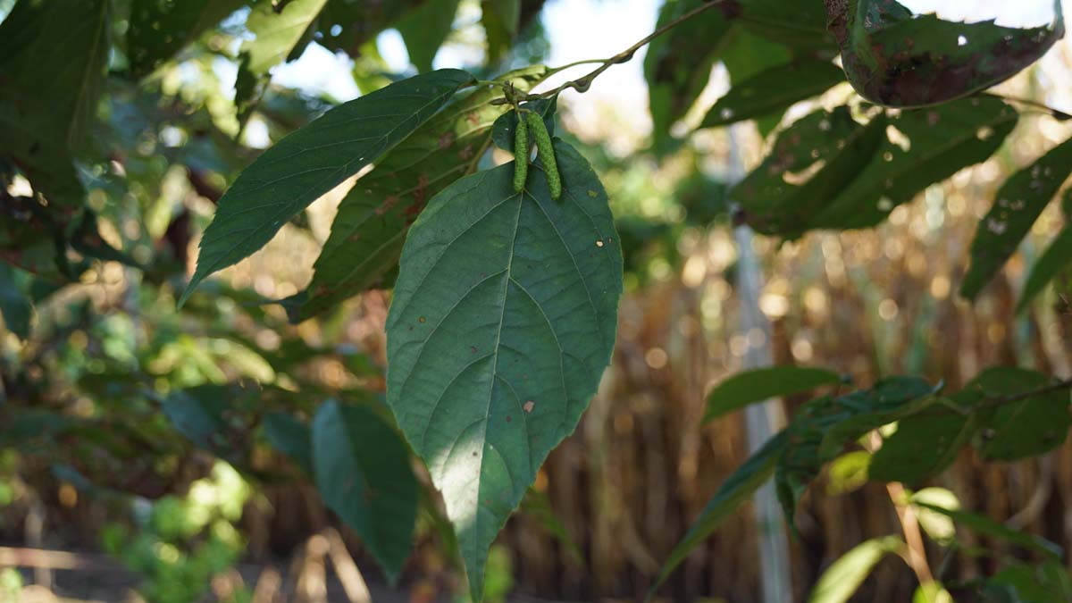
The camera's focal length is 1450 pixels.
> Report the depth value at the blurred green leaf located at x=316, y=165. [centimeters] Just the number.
37.1
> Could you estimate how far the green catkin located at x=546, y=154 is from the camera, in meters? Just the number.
0.372
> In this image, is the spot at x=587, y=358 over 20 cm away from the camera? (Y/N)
Y
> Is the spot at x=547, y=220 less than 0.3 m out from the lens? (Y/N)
N
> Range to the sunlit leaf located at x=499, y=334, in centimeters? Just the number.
36.5
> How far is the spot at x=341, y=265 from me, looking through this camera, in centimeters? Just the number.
42.9
